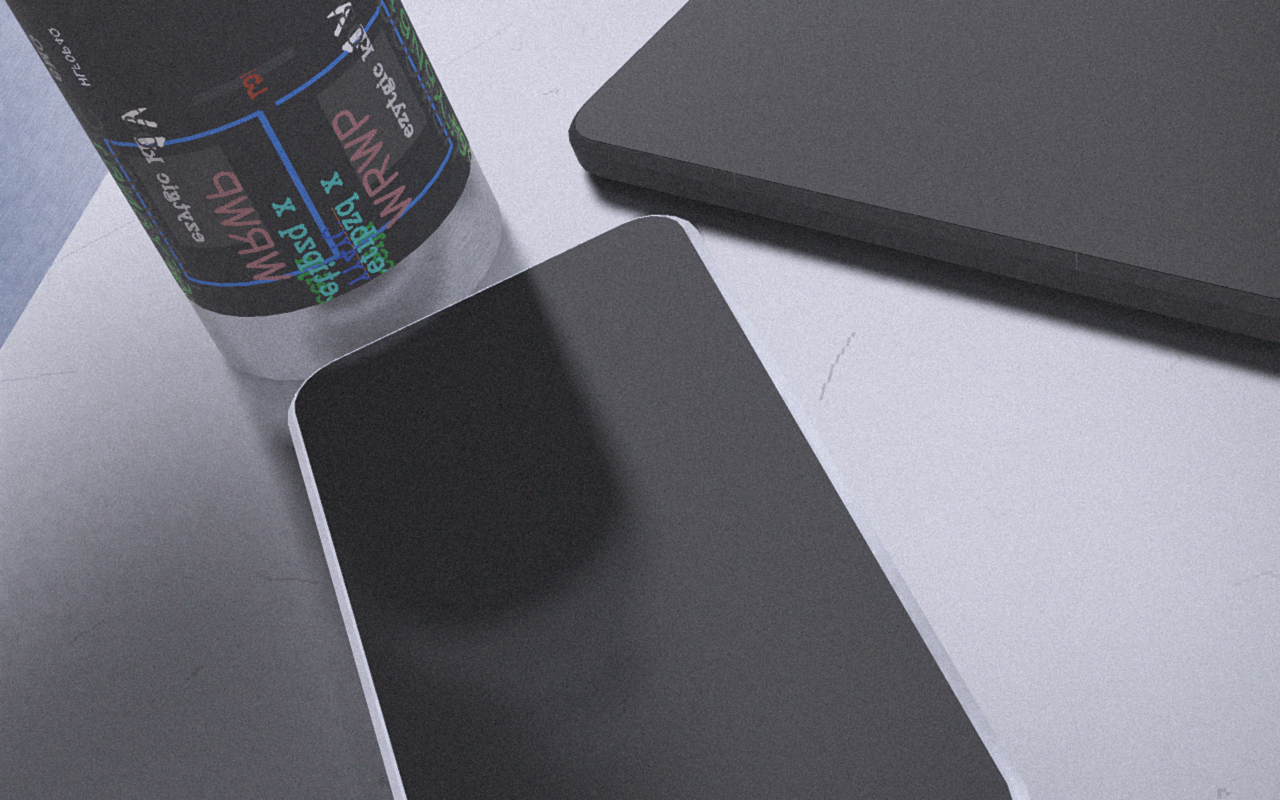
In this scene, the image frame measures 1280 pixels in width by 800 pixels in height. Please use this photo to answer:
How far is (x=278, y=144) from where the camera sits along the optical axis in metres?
0.374

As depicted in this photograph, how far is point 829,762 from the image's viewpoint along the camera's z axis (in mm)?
294

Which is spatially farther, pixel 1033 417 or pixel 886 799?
pixel 1033 417

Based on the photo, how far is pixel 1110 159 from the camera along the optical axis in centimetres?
36.2

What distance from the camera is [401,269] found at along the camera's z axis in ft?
1.298

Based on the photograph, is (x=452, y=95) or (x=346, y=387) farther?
(x=452, y=95)

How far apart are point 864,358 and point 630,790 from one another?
0.292ft

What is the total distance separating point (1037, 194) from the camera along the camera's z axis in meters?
0.362

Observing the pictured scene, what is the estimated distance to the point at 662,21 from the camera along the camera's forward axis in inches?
17.79

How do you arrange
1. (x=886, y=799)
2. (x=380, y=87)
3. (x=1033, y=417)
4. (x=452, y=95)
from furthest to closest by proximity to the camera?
(x=452, y=95), (x=380, y=87), (x=1033, y=417), (x=886, y=799)

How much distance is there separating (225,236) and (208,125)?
0.073 ft

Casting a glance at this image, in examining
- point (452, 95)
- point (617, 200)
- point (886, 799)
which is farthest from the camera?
point (452, 95)

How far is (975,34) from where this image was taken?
1.307 ft

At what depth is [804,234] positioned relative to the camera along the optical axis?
15.27 inches

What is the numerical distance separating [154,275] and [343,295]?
0.225ft

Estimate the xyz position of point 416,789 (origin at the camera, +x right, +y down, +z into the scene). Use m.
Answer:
(-0.030, 0.052, 0.314)

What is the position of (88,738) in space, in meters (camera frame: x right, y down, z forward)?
(-0.084, 0.051, 0.357)

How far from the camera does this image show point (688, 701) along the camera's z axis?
309 mm

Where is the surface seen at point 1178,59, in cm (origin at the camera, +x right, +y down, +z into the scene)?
(8.6, -5.4, 37.4)

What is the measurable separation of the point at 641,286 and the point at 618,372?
0.066 feet

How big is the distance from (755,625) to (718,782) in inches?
1.02

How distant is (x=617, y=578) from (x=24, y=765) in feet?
0.325

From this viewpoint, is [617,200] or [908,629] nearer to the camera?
[908,629]
